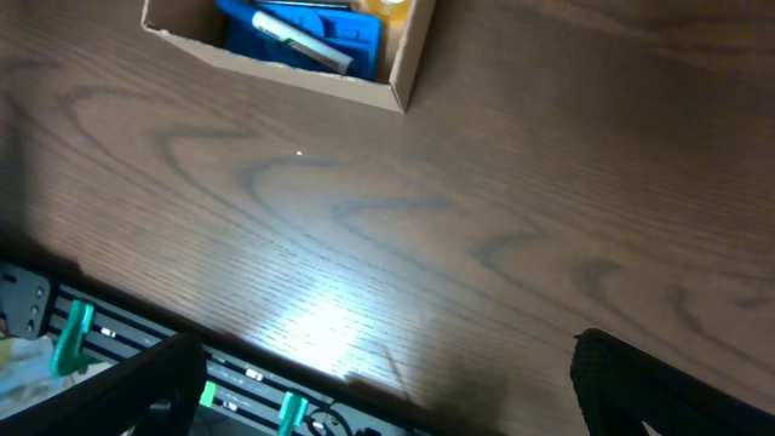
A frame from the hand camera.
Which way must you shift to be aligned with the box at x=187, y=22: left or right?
Left.

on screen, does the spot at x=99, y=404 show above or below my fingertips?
Below.

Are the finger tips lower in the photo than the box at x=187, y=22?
Yes.

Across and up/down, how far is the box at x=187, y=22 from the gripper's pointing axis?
Left 16.3 centimetres, up 8.3 centimetres.

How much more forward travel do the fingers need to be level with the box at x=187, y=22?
Approx. 28.2 centimetres.

